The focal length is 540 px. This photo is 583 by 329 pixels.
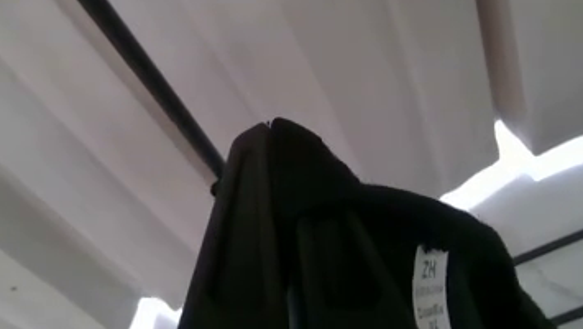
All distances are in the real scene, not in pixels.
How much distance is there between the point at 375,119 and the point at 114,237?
64.0cm

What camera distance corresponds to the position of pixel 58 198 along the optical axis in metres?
1.064

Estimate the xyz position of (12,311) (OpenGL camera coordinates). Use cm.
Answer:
(-67.8, -35.9, -122.2)

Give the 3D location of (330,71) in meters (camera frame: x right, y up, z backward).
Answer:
(0.067, 0.168, -0.986)

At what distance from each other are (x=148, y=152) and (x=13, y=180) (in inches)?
11.04

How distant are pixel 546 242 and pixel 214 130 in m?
0.771

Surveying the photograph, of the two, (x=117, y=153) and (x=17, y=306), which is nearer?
(x=117, y=153)

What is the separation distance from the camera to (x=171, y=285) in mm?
1393

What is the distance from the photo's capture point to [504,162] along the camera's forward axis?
1.352 metres

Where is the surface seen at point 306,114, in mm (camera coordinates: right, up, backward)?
(24, 98, -1057)

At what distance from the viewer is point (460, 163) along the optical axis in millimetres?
1308

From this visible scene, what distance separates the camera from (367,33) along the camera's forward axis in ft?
3.132

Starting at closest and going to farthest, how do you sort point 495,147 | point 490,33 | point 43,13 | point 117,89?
point 43,13
point 117,89
point 490,33
point 495,147

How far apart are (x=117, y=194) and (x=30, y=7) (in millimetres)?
459

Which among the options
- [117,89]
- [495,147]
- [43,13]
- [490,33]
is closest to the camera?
[43,13]

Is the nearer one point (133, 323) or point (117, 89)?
point (117, 89)

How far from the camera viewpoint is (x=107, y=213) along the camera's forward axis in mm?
1140

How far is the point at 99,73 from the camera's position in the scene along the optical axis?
892mm

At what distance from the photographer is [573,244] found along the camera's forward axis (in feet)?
4.025

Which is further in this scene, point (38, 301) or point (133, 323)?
point (133, 323)

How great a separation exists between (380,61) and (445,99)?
0.686ft

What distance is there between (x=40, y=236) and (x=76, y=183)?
18.5 cm

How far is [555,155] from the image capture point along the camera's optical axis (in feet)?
4.407
